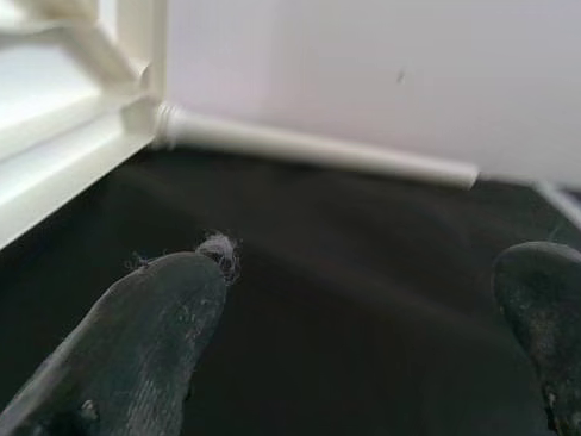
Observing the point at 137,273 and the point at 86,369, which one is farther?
the point at 137,273

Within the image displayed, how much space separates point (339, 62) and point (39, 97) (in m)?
0.314

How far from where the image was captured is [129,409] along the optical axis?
0.206 ft

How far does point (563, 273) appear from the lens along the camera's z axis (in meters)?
0.078

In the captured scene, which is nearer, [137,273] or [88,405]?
[88,405]

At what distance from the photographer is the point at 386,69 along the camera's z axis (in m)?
0.532

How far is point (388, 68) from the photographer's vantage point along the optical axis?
531mm

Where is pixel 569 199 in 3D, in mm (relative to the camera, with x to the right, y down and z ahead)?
(346, -23, 575)

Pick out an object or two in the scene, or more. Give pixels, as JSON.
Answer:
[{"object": "white wall", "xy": [414, 39]}]

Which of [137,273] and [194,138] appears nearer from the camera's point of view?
[137,273]

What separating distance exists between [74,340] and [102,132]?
0.381 metres

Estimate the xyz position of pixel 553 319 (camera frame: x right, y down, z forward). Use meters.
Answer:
(0.043, 0.017, 0.076)

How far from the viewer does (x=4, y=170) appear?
286 mm

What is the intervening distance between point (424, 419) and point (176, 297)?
0.609 ft

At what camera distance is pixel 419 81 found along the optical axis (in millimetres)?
541

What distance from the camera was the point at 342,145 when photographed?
53.4 cm

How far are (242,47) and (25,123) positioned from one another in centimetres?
26.5

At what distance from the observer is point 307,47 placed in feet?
1.691
